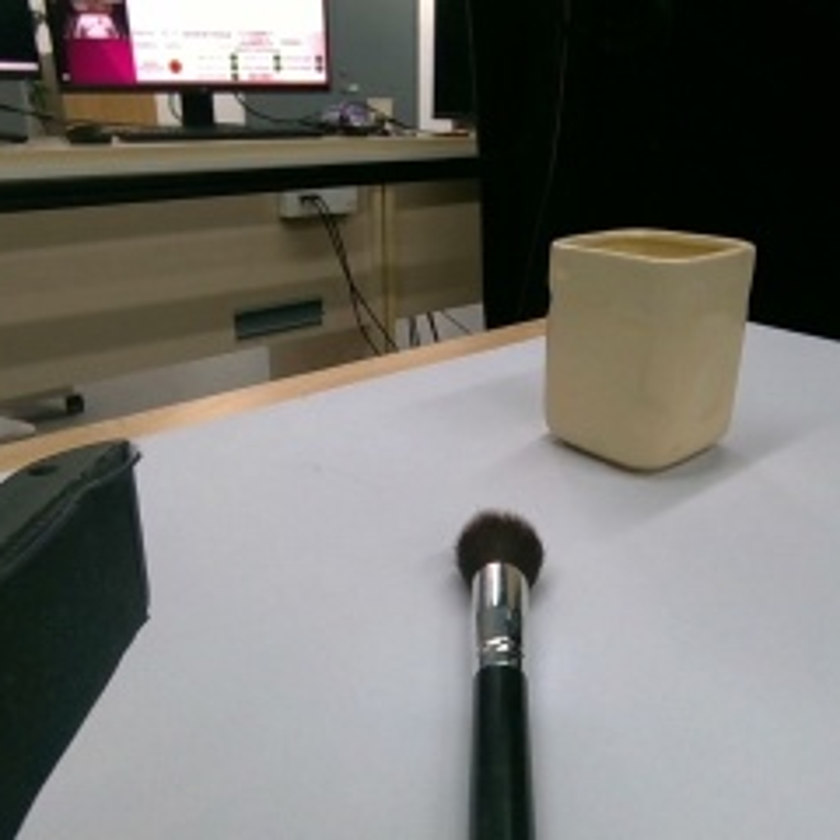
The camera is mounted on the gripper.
Taking x as the pixel column, increasing rightward, which object would argmax over x return: the cup or the monitor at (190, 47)? Answer: the cup
Sorting the monitor and the cup by pixel x in descending order, which comes first, the monitor or the cup? Answer: the cup
If the cup were perfectly sharp in this shot, would any blur on the monitor come from it being behind the focus or in front of the focus? Answer: behind the focus
